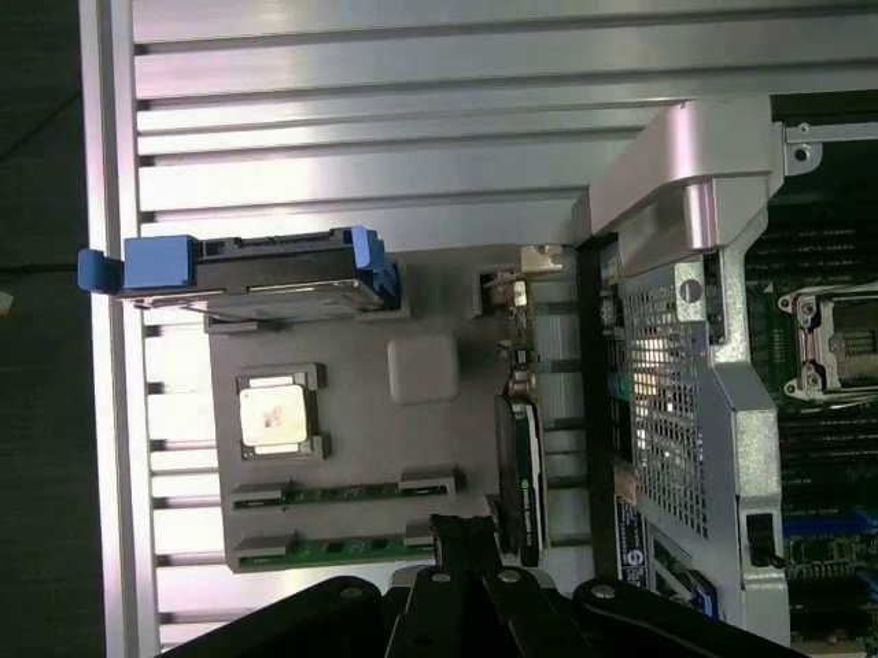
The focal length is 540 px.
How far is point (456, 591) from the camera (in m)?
0.10
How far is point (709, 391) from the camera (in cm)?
21.7
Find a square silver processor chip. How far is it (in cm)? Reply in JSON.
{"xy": [272, 403], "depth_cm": 35.1}
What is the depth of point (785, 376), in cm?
34.8
